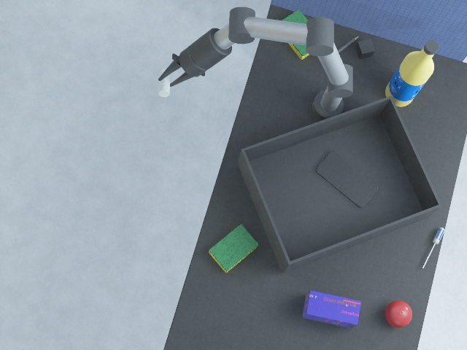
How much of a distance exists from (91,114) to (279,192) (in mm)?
1038

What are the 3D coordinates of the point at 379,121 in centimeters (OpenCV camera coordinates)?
(37.8, -13.9, 234.0)

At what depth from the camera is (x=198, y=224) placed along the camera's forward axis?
3002mm

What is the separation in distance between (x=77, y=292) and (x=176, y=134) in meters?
0.622

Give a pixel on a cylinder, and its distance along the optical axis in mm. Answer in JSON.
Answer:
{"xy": [164, 85], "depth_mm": 2196}

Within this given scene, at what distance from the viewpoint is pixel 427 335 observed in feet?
9.697

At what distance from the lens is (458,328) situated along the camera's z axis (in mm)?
2970

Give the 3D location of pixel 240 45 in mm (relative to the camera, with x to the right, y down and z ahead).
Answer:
(24, -456, 3188)

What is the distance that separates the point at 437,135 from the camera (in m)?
2.344

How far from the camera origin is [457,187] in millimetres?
3103

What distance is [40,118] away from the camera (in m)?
3.063

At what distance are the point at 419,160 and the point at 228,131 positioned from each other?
102.4 centimetres

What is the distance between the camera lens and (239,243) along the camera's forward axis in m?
2.201

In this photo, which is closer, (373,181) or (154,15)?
(373,181)

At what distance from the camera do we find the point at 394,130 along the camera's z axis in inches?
89.74

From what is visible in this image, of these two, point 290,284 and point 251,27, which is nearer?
point 251,27

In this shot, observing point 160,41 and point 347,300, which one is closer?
point 347,300

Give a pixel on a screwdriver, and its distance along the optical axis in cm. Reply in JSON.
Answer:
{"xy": [435, 241], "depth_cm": 225.0}

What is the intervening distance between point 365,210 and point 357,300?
0.819 ft
